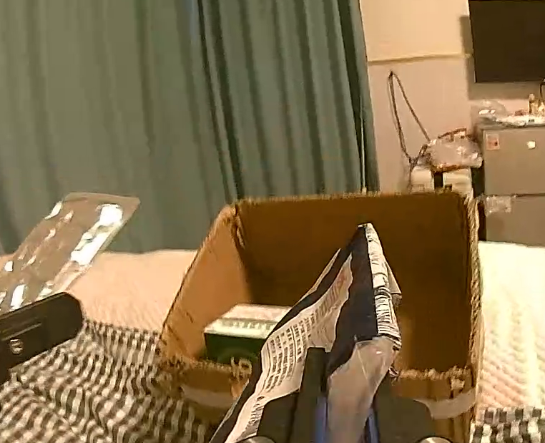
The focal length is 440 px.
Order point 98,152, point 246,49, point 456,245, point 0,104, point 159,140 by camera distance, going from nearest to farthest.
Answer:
point 456,245, point 0,104, point 98,152, point 159,140, point 246,49

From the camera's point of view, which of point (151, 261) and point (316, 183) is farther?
point (316, 183)

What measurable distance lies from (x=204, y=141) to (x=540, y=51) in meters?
1.811

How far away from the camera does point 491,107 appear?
1.894 m

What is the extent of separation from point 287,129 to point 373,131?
1.587 feet

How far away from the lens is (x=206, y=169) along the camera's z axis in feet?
8.061

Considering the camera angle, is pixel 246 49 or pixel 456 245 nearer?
pixel 456 245

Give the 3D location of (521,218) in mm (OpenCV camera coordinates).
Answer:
(1043, -23, 1649)

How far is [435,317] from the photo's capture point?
45.8cm

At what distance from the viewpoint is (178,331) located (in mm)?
389

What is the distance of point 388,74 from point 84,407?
2.038 m

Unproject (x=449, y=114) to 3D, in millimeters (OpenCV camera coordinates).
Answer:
(853, -540, 2001)

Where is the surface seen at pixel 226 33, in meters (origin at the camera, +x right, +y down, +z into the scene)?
(-0.291, -1.066, 2.353)

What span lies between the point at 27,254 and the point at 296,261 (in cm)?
37.9

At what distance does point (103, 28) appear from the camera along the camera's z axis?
5.431ft

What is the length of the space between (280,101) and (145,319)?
194.7 cm

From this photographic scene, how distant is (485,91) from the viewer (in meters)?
1.885

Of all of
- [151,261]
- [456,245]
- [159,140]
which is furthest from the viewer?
[159,140]

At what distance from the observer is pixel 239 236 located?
0.510m

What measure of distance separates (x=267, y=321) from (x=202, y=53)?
2.256 meters

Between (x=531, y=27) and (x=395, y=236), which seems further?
(x=531, y=27)

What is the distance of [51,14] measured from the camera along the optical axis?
1364mm

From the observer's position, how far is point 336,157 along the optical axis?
7.628ft
